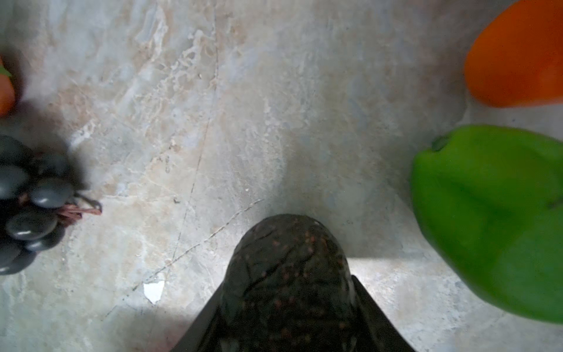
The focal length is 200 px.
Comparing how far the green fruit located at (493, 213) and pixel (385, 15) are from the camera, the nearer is the green fruit located at (493, 213).
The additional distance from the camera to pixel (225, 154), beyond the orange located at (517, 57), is 0.054 meters.
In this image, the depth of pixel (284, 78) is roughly 0.100 meters.
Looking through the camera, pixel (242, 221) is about 0.117 meters away.
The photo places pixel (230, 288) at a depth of 0.067 meters.
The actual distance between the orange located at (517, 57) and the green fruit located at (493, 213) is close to 0.044 meters.
